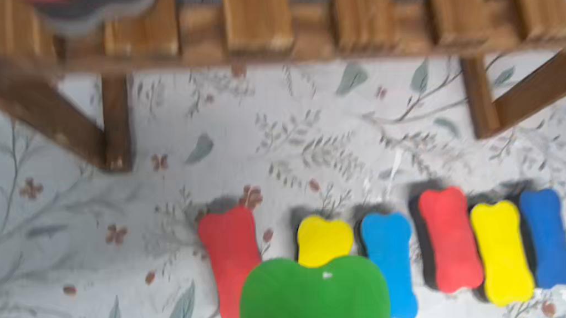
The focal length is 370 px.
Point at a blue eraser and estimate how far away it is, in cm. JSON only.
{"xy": [541, 203], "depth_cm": 28.5}
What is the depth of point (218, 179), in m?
0.270
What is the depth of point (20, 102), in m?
0.154
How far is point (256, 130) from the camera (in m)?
0.281
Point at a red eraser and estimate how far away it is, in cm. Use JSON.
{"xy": [441, 205], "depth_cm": 27.2}
